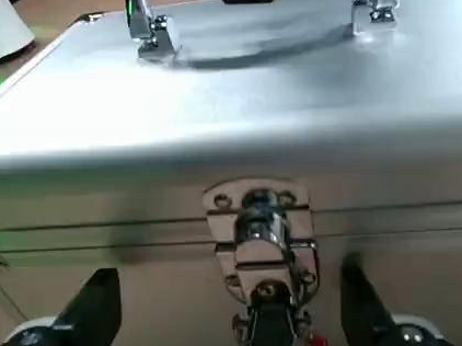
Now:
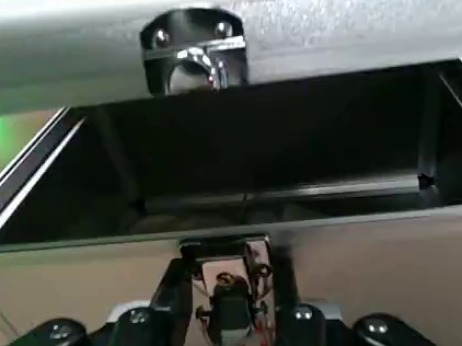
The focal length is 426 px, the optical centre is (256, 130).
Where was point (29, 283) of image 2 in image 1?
[50, 284]
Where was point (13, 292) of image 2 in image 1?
[34, 293]
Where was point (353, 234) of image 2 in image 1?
[408, 240]
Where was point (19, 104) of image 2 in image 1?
moved
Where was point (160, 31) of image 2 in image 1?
moved
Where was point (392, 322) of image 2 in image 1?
on the gripper
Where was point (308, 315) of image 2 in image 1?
on the gripper
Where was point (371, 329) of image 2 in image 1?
on the gripper
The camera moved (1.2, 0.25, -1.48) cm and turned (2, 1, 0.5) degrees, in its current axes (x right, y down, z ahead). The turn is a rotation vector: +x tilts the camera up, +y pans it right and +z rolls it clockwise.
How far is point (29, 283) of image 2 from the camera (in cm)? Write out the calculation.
Match in image 1: (50, 284)
Lens distortion: small
Without the rotation = (50, 284) rotated by (-2, -1, -0.5) degrees = (39, 304)
Disparity in y = 304 - 283 = 21 px
Pixels from centre = 304 - 130 = 174 px
Depth = (focal length * move down - pixels from centre * move ahead) / disparity = (426 * 0.25 - 174 * (-1.48)) / 21 = (106.5 - (-257.52)) / 21 = 364.02 / 21 = 17.3 cm
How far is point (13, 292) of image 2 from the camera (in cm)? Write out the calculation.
Match in image 1: (34, 293)
Lens distortion: small
Without the rotation = (34, 293) rotated by (-2, -1, -0.5) degrees = (23, 314)
Disparity in y = 314 - 292 = 22 px
Pixels from centre = 314 - 130 = 184 px
Depth = (focal length * move down - pixels from centre * move ahead) / disparity = (426 * 0.25 - 184 * (-1.48)) / 22 = (106.5 - (-272.32)) / 22 = 378.82 / 22 = 17.2 cm
